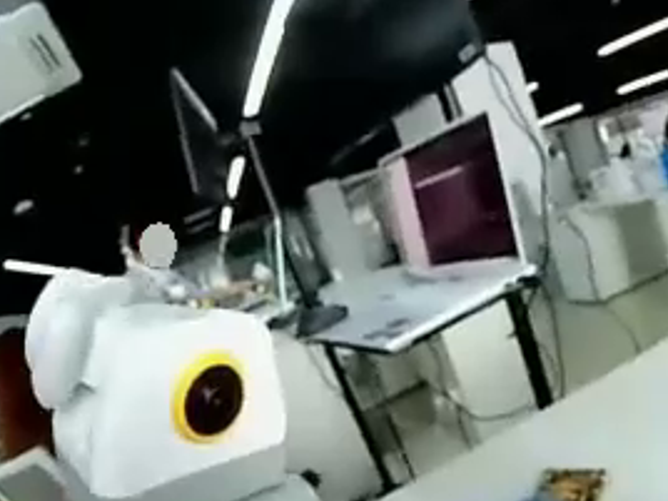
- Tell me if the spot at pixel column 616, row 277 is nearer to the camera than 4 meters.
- Yes.
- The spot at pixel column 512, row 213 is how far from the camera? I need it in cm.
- 70.0 centimeters.
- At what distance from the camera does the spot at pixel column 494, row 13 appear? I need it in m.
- 4.027 meters.
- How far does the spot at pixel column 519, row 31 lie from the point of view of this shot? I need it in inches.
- 170.8 inches.
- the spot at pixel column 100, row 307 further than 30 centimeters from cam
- No.
